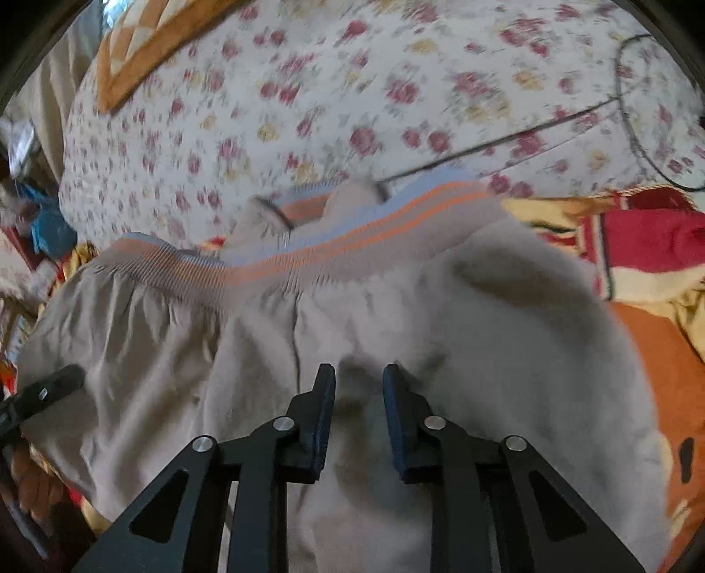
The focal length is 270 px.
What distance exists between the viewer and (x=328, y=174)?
0.776ft

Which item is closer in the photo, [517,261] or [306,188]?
[517,261]

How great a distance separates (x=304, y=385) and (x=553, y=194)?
266mm

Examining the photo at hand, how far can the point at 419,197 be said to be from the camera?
153 millimetres

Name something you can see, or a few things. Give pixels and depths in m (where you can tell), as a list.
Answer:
- trousers (396, 317): 0.132 m
- thin black cable (506, 140)
- floral bedsheet (308, 87): 0.203 m

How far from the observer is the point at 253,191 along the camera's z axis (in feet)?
0.870

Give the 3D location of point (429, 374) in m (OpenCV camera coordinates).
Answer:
(0.031, 0.031, 0.109)

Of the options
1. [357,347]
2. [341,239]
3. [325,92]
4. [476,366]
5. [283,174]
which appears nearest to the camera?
[476,366]

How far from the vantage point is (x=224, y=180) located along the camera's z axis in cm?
26.6

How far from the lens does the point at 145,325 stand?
142 mm

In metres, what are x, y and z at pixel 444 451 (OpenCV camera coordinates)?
(0.024, 0.041, 0.064)

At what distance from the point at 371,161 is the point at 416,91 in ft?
0.265

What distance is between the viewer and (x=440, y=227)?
0.473 feet

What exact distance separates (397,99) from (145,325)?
0.267m

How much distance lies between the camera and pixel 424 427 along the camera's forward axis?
2.94 inches

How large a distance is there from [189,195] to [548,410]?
0.404 meters

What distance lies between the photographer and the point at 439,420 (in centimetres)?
7.8

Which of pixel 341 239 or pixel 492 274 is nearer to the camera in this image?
pixel 492 274
